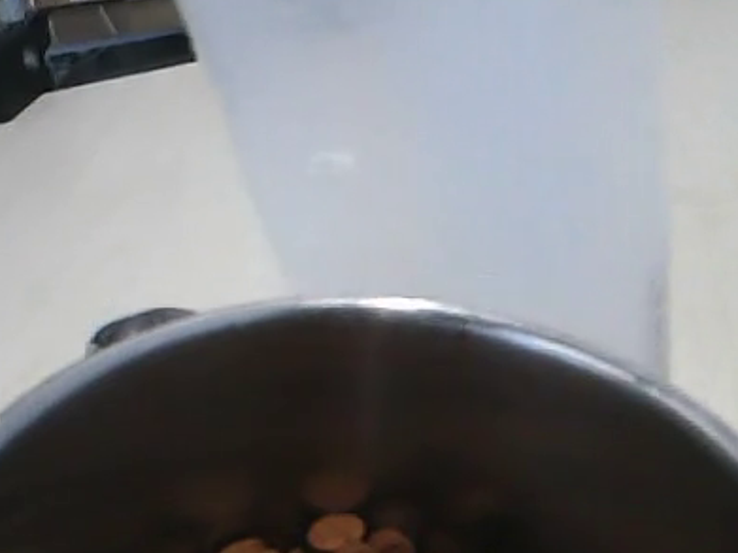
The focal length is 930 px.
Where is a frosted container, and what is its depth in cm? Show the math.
Position in the image: (442, 110)
Endpoints: (240, 158), (659, 158)
Size in pixels = 659 - 240 = 419 px
Actual size ≈ 6.3 cm
Distance from the camera = focal length · actual size / size in pixels = 930 · 6.3 / 419 = 14.0 cm
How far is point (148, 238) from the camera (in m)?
0.36
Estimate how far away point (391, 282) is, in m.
0.15
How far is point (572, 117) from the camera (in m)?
0.13
